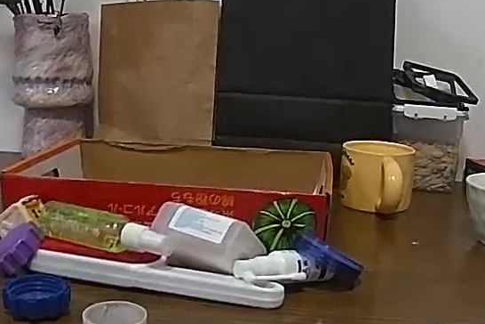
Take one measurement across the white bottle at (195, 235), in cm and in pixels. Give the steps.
Actual span ≈ 4.9 cm
Edge pixels: (186, 266), (203, 210)
Span in pixels = √((203 − 186)² + (266 − 210)²) = 59 px
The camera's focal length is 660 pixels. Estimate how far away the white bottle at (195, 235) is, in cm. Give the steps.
Depth = focal length × actual span ÷ span in pixels = 660 × 4.9 ÷ 59 = 54.8 cm
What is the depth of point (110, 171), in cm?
86.2
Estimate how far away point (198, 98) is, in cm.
99.8
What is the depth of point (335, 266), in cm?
54.9
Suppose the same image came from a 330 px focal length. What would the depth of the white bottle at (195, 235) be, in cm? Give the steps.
Depth = focal length × actual span ÷ span in pixels = 330 × 4.9 ÷ 59 = 27.4 cm
